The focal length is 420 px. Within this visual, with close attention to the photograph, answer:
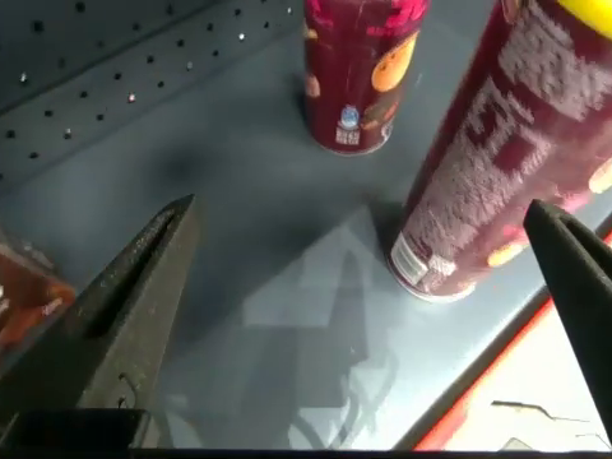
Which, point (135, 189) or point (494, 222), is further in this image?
point (135, 189)

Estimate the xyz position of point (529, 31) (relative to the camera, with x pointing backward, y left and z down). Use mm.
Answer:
(-102, -57, -51)

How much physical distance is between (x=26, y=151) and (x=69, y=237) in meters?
0.064

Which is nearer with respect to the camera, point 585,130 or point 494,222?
point 585,130

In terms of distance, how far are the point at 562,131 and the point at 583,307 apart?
0.050 metres

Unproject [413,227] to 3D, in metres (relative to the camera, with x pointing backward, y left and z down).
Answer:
(-0.213, -0.057, -0.001)

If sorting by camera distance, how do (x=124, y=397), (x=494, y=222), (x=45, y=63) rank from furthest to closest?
(x=45, y=63) > (x=494, y=222) > (x=124, y=397)

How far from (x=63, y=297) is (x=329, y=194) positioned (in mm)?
178

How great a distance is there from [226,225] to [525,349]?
0.690ft

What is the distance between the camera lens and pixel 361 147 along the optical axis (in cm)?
30.0

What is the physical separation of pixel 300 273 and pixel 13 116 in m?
0.201

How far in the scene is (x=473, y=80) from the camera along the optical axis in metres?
0.133

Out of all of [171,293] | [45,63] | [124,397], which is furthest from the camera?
[45,63]

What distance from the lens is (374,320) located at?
0.260 metres

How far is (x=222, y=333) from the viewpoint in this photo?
0.256m

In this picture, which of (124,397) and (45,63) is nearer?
(124,397)

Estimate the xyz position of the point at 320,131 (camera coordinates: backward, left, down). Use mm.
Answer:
(-297, -11, -70)

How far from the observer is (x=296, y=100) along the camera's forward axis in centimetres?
32.7

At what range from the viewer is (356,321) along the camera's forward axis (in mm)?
259

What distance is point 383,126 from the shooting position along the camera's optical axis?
288 millimetres

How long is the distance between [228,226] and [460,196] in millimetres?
167

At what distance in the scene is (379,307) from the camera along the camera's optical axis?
10.35 inches

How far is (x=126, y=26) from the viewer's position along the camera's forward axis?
27.2cm
